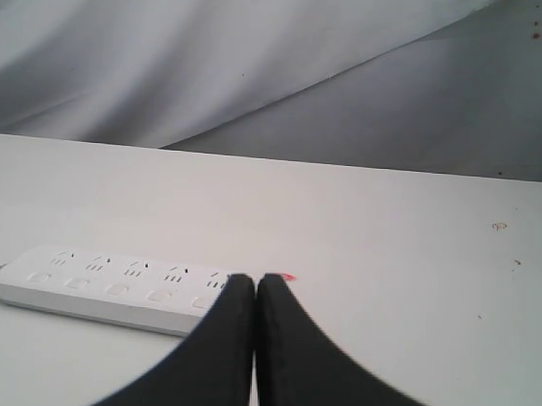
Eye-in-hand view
Query: In this wrist-cam shot, is the power strip on the left or the right side of the fingers?
Result: Left.
Query: how far away is the power strip from the camera in this shot
Give it in cm.
Result: The power strip sits about 42.3 centimeters away.
